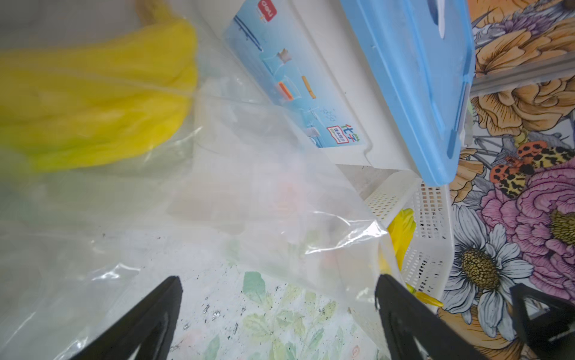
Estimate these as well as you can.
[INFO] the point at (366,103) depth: 19 centimeters.
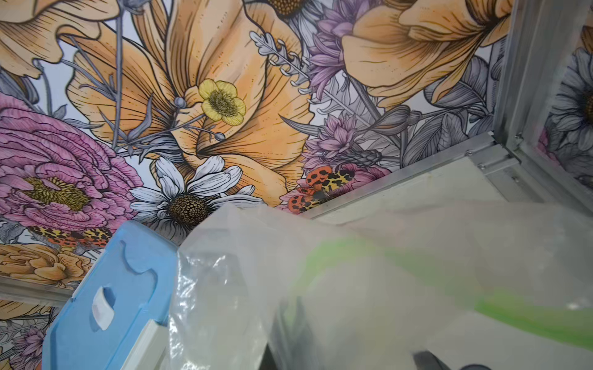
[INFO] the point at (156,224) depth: 49 centimeters.
